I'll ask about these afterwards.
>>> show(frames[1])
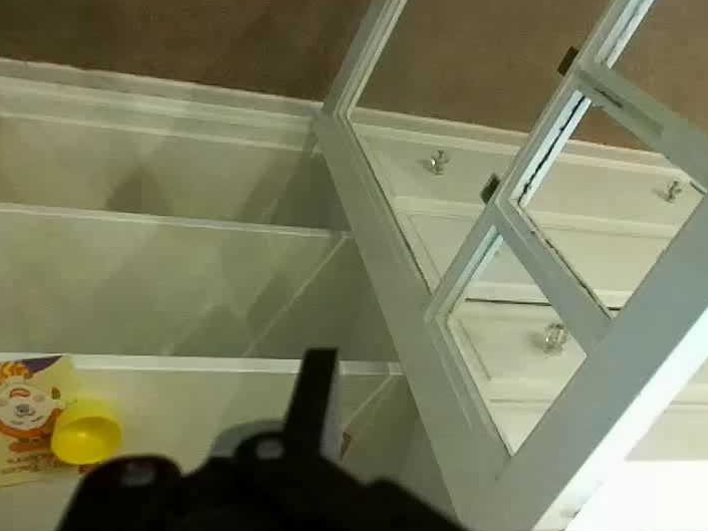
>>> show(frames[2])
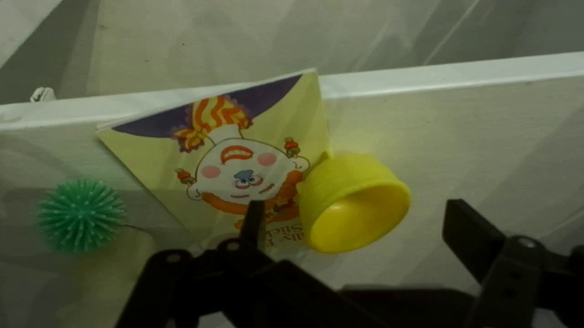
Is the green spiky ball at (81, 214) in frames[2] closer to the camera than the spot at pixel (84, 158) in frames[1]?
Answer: yep
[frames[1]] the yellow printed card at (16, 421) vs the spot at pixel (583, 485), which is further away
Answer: yellow printed card at (16, 421)
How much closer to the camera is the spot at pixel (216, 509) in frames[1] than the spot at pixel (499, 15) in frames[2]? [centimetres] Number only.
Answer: 33.0
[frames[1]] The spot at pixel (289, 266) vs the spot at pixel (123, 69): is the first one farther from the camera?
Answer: nope
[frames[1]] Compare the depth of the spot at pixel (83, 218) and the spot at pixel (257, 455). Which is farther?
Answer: spot at pixel (83, 218)
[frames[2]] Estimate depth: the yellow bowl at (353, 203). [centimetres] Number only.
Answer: 18.4
